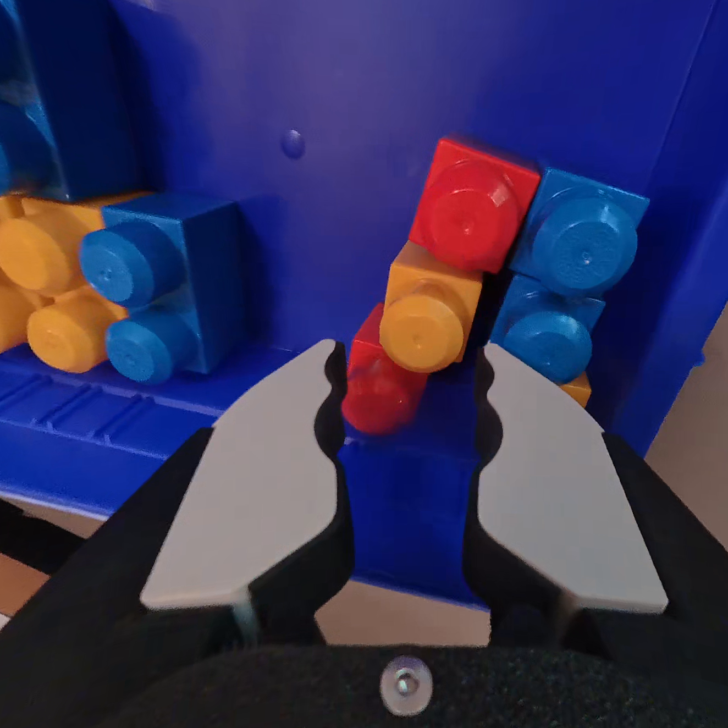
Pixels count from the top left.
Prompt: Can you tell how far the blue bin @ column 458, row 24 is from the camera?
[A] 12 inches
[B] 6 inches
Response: B

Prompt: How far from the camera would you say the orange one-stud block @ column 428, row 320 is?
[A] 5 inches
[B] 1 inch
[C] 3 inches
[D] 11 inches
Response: A

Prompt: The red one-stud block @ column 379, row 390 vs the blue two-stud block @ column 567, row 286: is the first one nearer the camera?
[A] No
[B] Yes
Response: A

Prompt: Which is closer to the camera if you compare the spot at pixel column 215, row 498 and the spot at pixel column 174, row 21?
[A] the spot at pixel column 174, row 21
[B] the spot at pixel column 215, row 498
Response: B

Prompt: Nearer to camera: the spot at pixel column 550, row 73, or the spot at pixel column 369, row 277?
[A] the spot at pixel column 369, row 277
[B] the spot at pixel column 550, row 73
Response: B

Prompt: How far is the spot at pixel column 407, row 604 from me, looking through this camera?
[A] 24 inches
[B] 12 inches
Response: B

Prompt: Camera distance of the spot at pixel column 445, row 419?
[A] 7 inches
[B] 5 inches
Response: A

